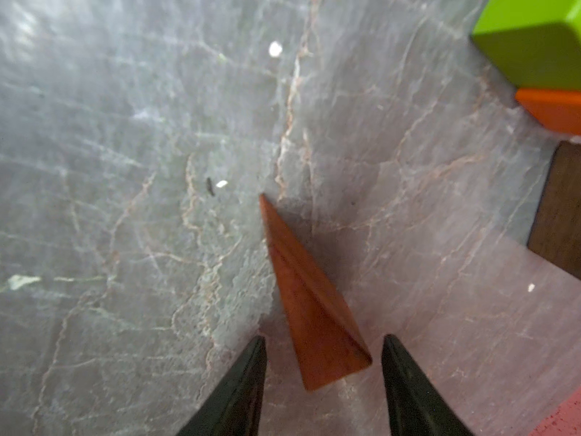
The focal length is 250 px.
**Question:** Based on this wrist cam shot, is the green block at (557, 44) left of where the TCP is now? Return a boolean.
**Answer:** False

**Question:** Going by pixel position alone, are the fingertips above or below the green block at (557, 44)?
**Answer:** Below.

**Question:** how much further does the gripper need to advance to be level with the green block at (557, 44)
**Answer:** Approx. 0.4 in.

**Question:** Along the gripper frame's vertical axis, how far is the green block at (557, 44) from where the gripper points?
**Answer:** 3.8 in up.

